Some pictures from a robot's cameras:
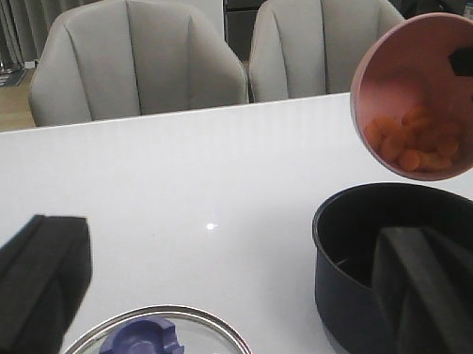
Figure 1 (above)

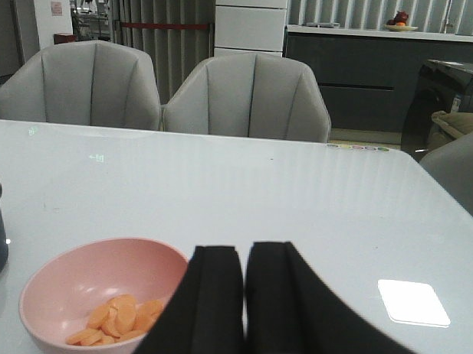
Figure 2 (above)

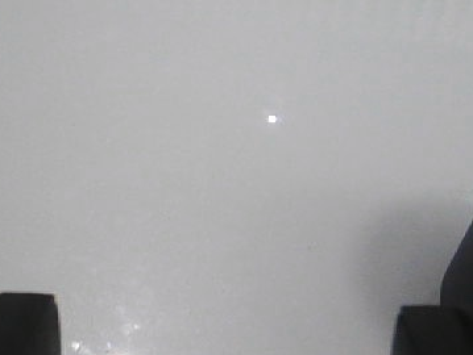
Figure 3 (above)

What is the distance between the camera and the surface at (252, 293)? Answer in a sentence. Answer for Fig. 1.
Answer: The surface at (252, 293) has a depth from the camera of 0.468 meters.
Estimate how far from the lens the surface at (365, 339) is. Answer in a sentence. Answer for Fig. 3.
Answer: Along the camera's viewing axis, the surface at (365, 339) is 0.397 meters out.
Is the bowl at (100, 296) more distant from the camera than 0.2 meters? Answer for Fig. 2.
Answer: Yes.
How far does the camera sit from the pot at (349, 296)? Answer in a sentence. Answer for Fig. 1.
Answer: The range from the camera to the pot at (349, 296) is 0.365 meters.
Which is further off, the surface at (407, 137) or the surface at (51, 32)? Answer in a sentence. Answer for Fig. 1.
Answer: Between the surface at (51, 32) and the surface at (407, 137), the one that lies farther from the camera is the surface at (51, 32).
